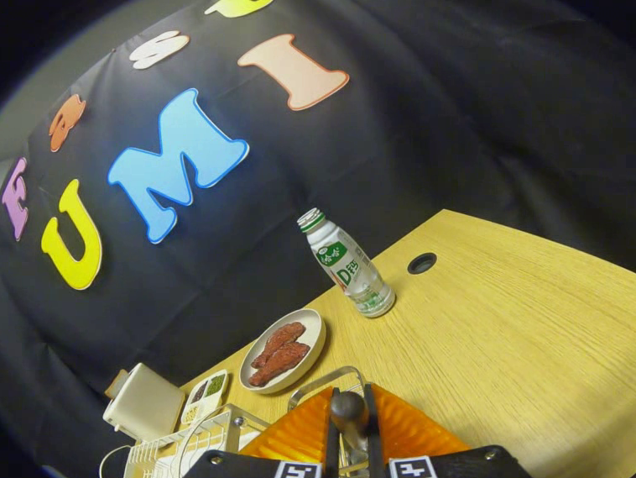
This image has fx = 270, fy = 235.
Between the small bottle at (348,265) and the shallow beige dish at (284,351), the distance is 0.212 m.
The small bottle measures 0.063 m across.
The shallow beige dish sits 0.448 m from the camera.
